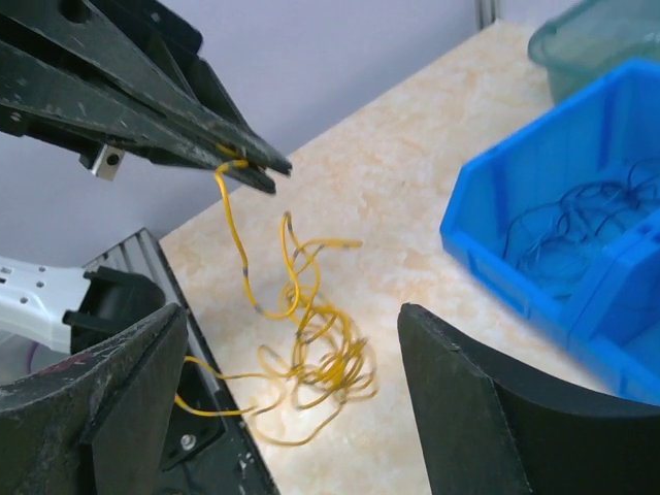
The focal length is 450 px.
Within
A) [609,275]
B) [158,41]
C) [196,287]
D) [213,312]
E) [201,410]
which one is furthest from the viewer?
[196,287]

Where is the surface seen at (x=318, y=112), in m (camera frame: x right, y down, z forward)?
(-0.022, -0.232, 0.773)

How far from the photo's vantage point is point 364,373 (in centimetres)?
42.5

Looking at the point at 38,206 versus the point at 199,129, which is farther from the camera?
the point at 38,206

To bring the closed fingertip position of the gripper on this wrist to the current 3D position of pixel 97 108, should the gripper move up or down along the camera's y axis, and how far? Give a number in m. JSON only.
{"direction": "up", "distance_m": 0.067}

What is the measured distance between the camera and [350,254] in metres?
0.534

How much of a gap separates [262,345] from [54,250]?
0.404 metres

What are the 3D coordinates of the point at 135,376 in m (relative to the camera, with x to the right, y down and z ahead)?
(-0.045, 0.030, 0.100)

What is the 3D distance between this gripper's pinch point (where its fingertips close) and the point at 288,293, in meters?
0.379

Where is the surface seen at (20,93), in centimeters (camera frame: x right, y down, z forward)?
(-9.8, -4.9, 13.4)

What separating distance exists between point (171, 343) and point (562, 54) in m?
0.643

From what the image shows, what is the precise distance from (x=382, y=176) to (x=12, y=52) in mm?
513

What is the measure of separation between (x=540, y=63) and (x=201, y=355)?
52.6cm

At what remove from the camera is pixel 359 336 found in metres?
0.453

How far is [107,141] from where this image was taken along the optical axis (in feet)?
0.581

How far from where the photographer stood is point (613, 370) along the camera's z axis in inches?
12.25

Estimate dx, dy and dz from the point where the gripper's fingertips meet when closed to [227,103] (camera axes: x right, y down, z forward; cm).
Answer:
(-3.1, -8.1, 3.4)

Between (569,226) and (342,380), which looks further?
(569,226)

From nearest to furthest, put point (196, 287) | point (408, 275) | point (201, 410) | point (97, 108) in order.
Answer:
point (97, 108), point (201, 410), point (408, 275), point (196, 287)

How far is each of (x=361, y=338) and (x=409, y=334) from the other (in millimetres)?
321

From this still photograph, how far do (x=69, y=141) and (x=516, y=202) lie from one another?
40.3cm

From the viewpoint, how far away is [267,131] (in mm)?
743

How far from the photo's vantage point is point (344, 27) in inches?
28.41

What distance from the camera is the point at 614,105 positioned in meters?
0.446

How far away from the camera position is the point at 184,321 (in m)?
0.144

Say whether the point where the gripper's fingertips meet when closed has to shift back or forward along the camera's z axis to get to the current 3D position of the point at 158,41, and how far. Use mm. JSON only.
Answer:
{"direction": "forward", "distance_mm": 22}
